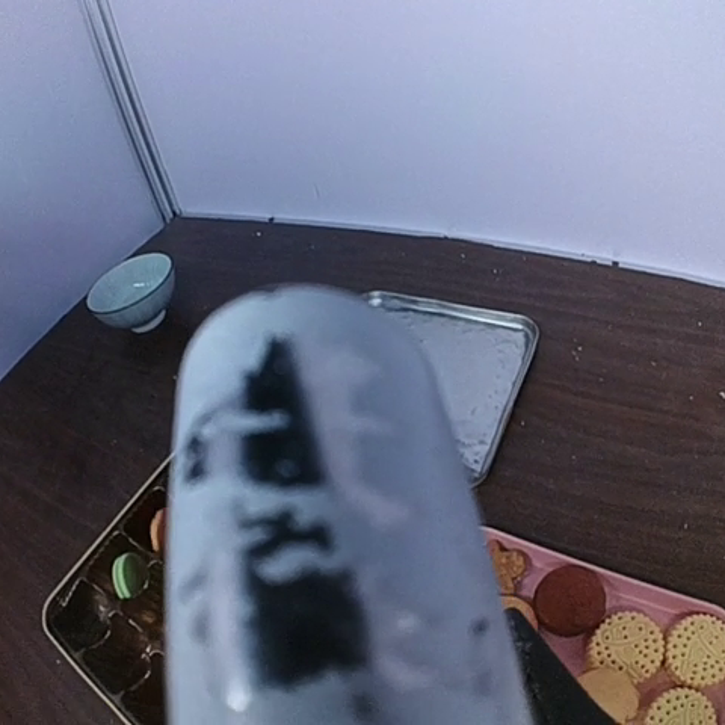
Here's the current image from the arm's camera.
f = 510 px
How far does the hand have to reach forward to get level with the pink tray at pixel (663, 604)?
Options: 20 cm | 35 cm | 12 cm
12 cm
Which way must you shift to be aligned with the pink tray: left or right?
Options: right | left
right
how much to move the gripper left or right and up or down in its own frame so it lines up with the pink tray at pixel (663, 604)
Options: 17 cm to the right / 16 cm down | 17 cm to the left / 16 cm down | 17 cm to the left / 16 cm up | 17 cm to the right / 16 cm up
17 cm to the right / 16 cm down
